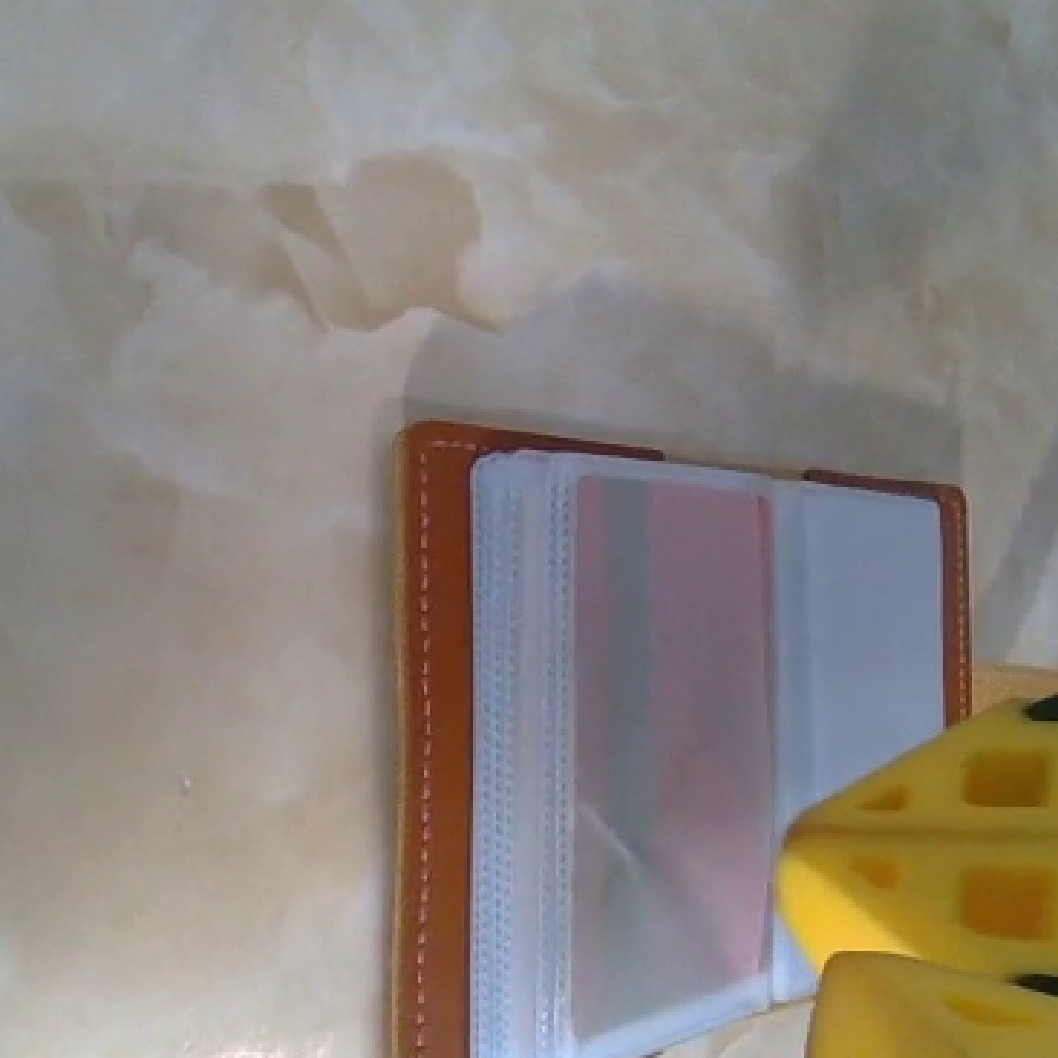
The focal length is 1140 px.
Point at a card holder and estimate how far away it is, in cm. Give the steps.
Position in the image: (618, 618)
Edge pixels: (677, 1038), (682, 467)
Apparent size = sqrt((682 - 677)^2 + (1038 - 467)^2) = 571 px
Physical size ≈ 9.4 cm
Distance from the camera = focal length * physical size / apparent size = 1140 * 9.4 / 571 = 18.8 cm
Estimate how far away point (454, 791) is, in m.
0.16
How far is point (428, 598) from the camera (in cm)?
16.1
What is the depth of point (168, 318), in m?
0.15
